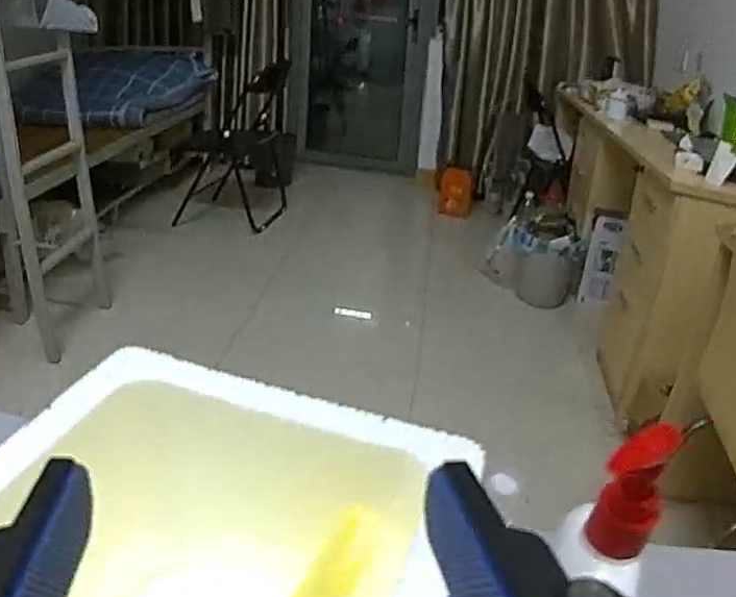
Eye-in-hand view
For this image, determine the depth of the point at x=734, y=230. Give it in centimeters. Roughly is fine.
116
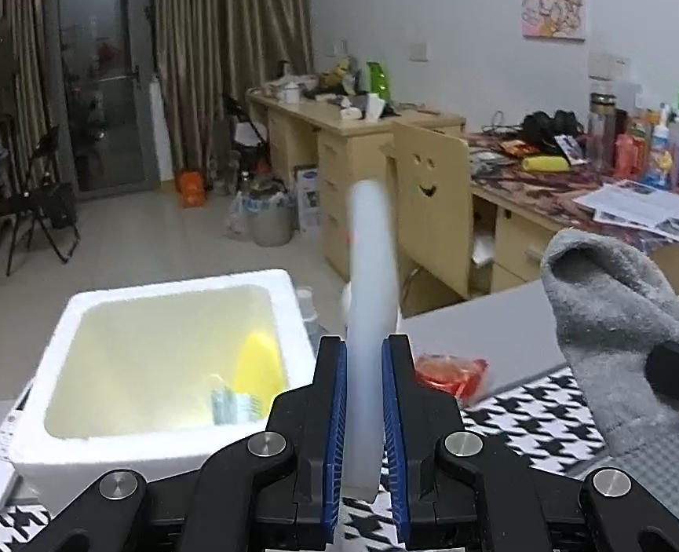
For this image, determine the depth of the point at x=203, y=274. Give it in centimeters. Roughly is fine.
236
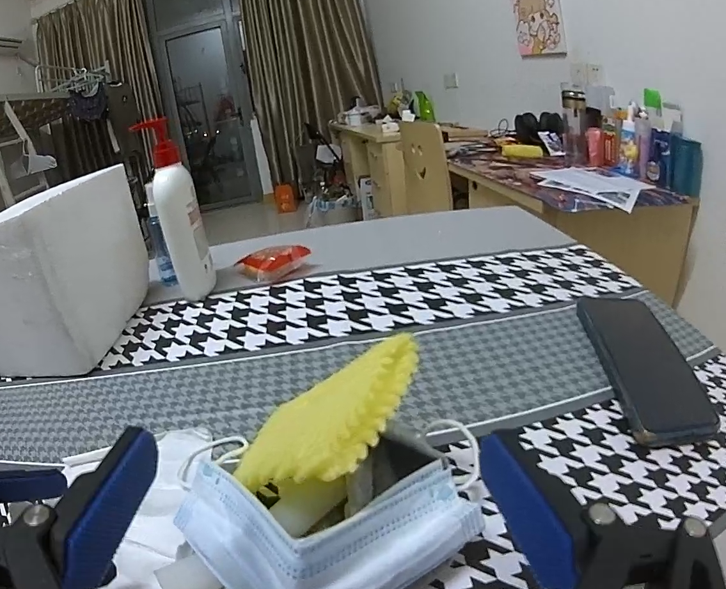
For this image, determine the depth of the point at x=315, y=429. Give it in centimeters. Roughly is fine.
14
